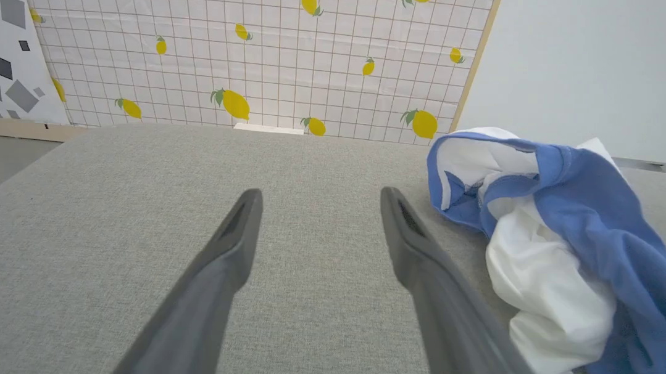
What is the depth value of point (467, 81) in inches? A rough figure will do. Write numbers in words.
Thirty-four inches.

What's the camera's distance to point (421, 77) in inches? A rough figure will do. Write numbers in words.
Thirty-four inches.

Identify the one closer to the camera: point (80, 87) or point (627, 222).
Point (627, 222).

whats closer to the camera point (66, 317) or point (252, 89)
Point (66, 317).

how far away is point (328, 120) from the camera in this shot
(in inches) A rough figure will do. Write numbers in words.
Thirty-six inches.

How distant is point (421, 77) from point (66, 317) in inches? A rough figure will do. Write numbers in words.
Thirty-five inches.

